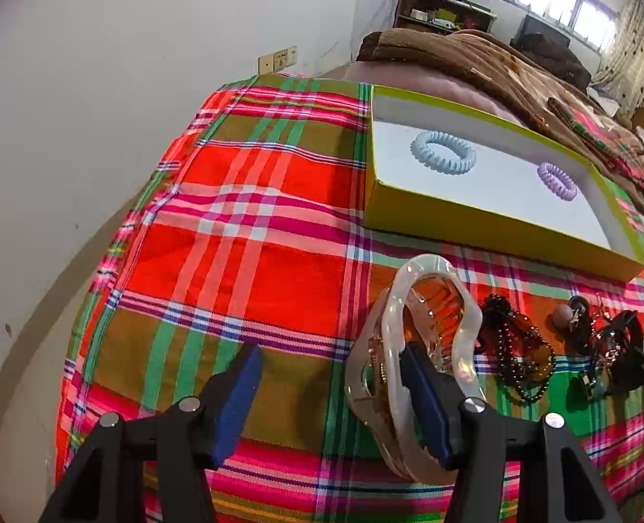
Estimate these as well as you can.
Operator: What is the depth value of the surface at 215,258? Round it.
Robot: It's about 6 inches away.
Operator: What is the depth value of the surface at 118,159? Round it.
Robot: It's about 25 inches away.
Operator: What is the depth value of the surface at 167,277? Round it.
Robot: It's about 5 inches away.
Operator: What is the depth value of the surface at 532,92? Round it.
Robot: It's about 21 inches away.
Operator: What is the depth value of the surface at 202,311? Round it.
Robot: It's about 5 inches away.
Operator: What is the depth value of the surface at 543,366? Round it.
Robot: It's about 4 inches away.
